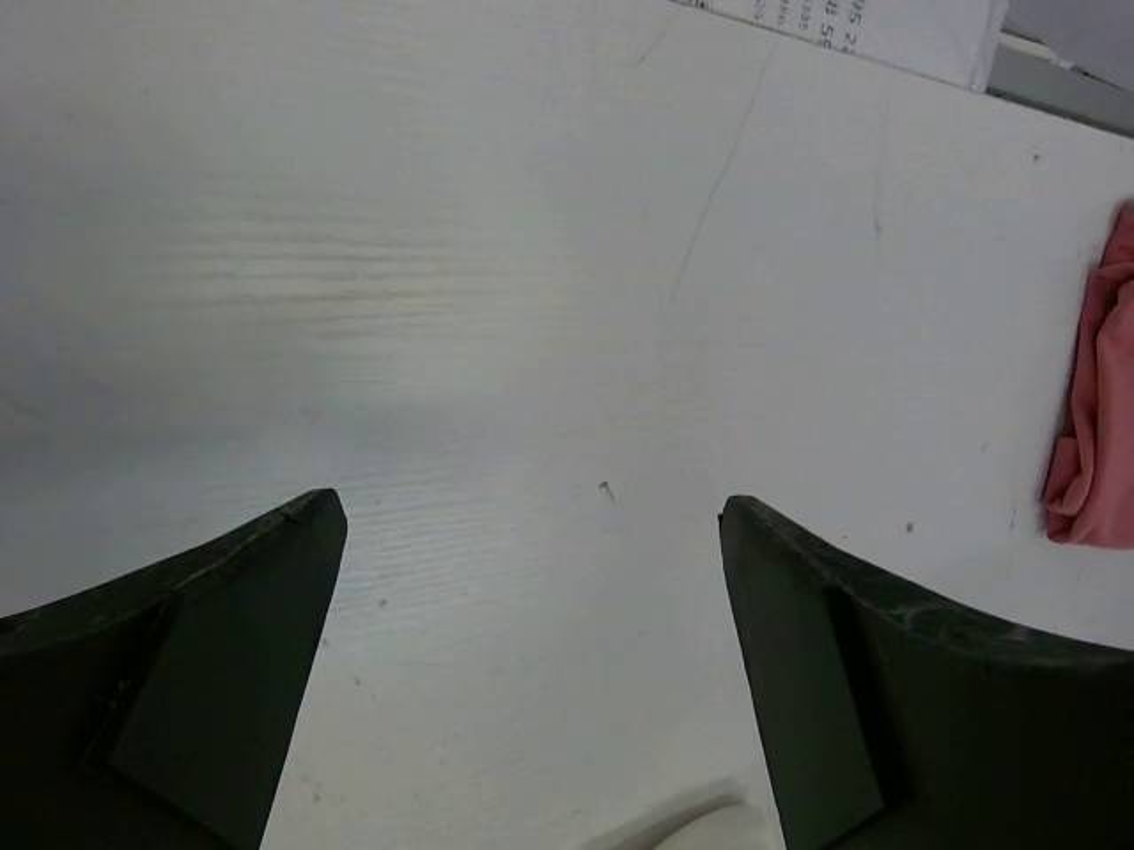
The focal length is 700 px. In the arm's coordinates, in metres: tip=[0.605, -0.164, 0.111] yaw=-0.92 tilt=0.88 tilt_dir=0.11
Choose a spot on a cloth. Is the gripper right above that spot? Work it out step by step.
Cloth: at (1088, 494)
Going straight down, the gripper lands at: (400, 448)
Gap right in the picture ≈ 0.422 m
Gap up in the picture ≈ -0.066 m
Picture right, in the arm's axes = (cos(yaw), sin(yaw)) = (cos(-0.92), sin(-0.92)) = (0.606, -0.796)
Picture up, in the arm's axes = (-sin(yaw), cos(yaw)) = (0.796, 0.606)
Move = gap right · picture right + gap up · picture up = 0.422 · (0.606, -0.796) + (-0.066) · (0.796, 0.606) = (0.203, -0.376) m
New position = tip + move = (0.605, -0.164) + (0.203, -0.376) = (0.808, -0.540) m
Length of the move = √(0.203² + (-0.376)²) = 0.427 m
Lined up (within 0.02 m)? 0.427 ≥ 0.02, so no
